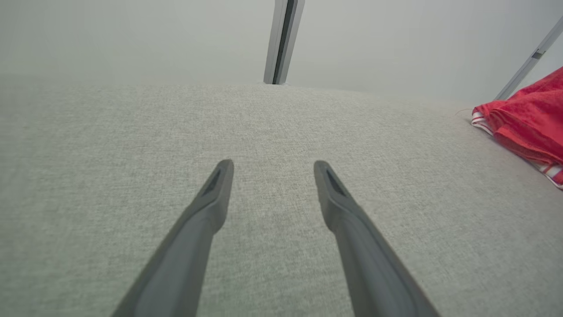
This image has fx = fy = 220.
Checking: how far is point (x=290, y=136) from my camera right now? around 21 cm
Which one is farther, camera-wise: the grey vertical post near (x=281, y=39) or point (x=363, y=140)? the grey vertical post near (x=281, y=39)
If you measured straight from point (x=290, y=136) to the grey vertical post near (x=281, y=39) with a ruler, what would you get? around 47 cm
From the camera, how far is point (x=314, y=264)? around 12 cm
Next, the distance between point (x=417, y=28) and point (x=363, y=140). around 64 cm
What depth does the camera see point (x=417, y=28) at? around 64 cm
